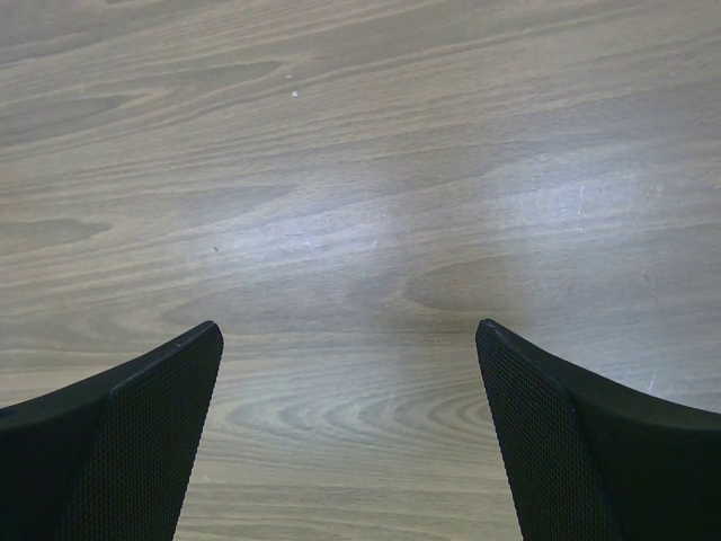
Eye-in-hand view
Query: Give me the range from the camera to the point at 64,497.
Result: 7.3 cm
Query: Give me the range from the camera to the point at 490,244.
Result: 23.1 cm
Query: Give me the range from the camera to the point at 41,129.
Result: 30.2 cm
